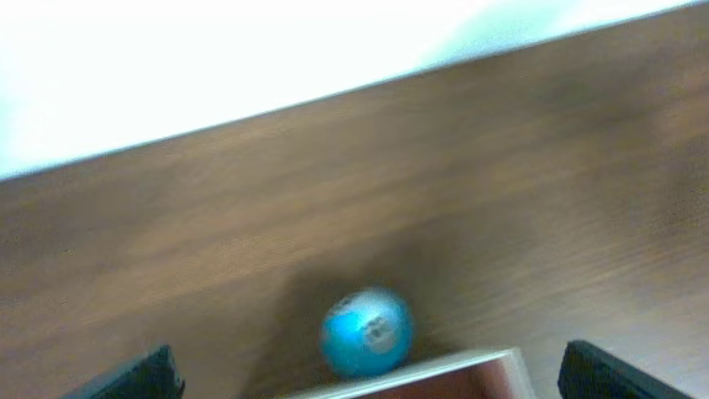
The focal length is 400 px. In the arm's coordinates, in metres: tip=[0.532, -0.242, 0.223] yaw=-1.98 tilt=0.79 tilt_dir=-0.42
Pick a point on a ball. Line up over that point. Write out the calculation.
Ball: at (382, 344)
Going straight down, the gripper lands at: (367, 362)
Error right in the picture ≈ 0.010 m
Error up in the picture ≈ 0.012 m
Picture right, in the arm's axes = (cos(yaw), sin(yaw)) = (cos(-1.98), sin(-1.98)) = (-0.398, -0.917)
Picture up, in the arm's axes = (-sin(yaw), cos(yaw)) = (0.917, -0.398)
Move = error right × picture right + error up × picture up = 0.010 × (-0.398, -0.917) + 0.012 × (0.917, -0.398) = (0.007, -0.014) m
Goal = tip + move = (0.532, -0.242) + (0.007, -0.014) = (0.539, -0.256) m
Length of the move = √(0.007² + (-0.014)²) = 0.016 m
Already lined up (within 0.02 m)? 0.016 < 0.02, so yes
